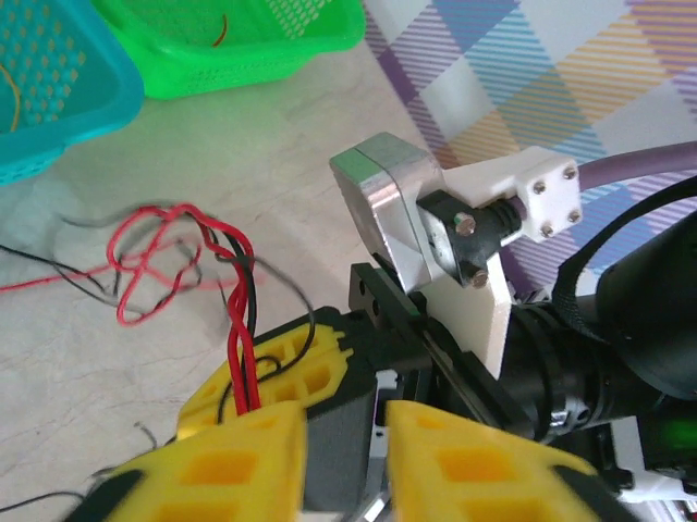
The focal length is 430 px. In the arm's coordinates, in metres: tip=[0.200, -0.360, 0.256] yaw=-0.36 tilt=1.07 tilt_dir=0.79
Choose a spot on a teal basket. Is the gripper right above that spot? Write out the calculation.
Teal basket: pixel (71, 84)
Spot straight below the gripper: (116, 463)
Gap right in the image ≈ -0.085 m
Gap up in the image ≈ 0.205 m
Image right, in the arm's axes = (cos(yaw), sin(yaw)) = (cos(-0.36), sin(-0.36)) = (0.936, -0.352)
Image up, in the arm's axes = (-sin(yaw), cos(yaw)) = (0.352, 0.936)
Move = gap right × image right + gap up × image up = -0.085 × (0.936, -0.352) + 0.205 × (0.352, 0.936) = (-0.007, 0.222) m
New position = tip + move = (0.200, -0.360) + (-0.007, 0.222) = (0.193, -0.138) m
Distance to move = √((-0.007)² + 0.222²) = 0.222 m
Lined up (within 0.02 m)? 0.222 ≥ 0.02, so no
